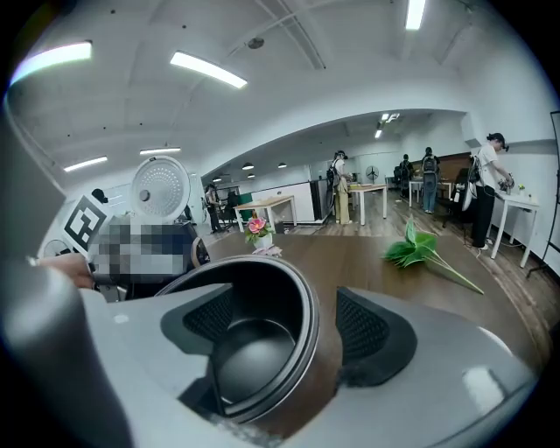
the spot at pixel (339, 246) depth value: 1.5 ft
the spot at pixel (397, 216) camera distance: 7.9 ft
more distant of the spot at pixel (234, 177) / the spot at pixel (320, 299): the spot at pixel (234, 177)
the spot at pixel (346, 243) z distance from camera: 1.6 ft
